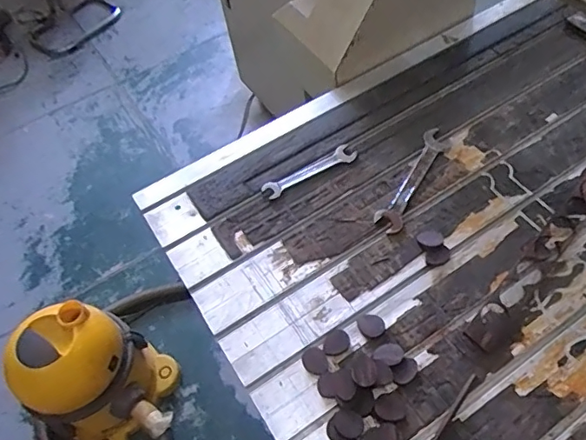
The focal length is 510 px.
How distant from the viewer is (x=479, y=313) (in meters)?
0.775

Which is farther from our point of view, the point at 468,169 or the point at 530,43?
the point at 530,43

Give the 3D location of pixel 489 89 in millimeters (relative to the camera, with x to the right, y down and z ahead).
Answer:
(410, -273, 1045)

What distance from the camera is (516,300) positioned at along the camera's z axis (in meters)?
0.781

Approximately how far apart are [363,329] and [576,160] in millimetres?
519

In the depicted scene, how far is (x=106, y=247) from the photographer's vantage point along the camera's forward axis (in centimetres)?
189.4

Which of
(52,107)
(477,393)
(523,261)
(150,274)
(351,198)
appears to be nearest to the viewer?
(477,393)

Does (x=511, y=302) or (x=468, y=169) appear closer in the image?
(x=511, y=302)

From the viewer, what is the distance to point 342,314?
81.0 centimetres

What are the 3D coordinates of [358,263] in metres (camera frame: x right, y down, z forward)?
(0.113, 0.073, 0.859)

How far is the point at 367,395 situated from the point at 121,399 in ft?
2.820

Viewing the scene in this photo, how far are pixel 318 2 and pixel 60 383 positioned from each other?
1068 millimetres

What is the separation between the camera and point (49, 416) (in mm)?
1297

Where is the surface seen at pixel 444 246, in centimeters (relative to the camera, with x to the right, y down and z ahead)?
(25.8, 4.5, 85.1)

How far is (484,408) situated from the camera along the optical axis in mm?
703

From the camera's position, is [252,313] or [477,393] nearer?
[477,393]

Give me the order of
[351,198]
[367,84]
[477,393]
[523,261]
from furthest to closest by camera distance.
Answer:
[367,84] > [351,198] > [523,261] > [477,393]

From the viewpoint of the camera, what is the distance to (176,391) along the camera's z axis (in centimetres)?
153.5

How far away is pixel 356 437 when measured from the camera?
0.696m

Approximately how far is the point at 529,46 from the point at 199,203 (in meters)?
0.803

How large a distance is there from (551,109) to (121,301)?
1394 mm

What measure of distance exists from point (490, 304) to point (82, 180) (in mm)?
1767

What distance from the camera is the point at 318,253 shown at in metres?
0.881
